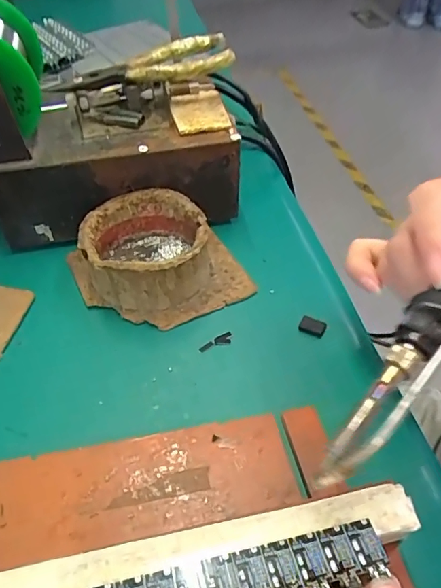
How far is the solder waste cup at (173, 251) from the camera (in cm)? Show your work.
Opposite edges: (79, 291), (216, 236)
True size ≈ 10.1 cm
Size in the image = sqrt((216 - 79)^2 + (291 - 236)^2) = 148 px
Focal length ≈ 470 px
Depth = focal length * true size / size in the image = 470 * 10.1 / 148 = 32.1 cm
